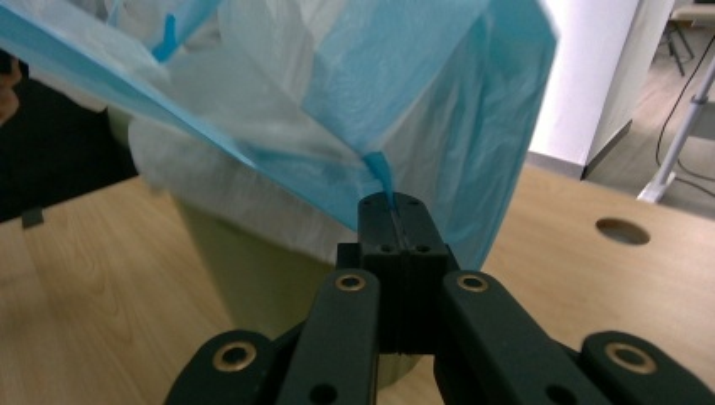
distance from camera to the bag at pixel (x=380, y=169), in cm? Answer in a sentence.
In this image, the depth of the bag at pixel (x=380, y=169) is roughly 13.0 centimeters.
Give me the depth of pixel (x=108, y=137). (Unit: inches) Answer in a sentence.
From the viewpoint of this photo, pixel (x=108, y=137) is 43.0 inches away.
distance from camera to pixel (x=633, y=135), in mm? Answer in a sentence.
Seen from the camera, pixel (x=633, y=135) lies at a depth of 2075 millimeters.
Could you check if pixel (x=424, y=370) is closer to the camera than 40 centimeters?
yes
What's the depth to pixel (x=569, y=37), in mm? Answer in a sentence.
Measured from the camera, pixel (x=569, y=37) is 1500 millimeters away.
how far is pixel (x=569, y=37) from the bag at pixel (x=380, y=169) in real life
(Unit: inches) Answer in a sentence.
A string stretched from the bag at pixel (x=380, y=169) to pixel (x=569, y=37) would measure 69.0 inches.
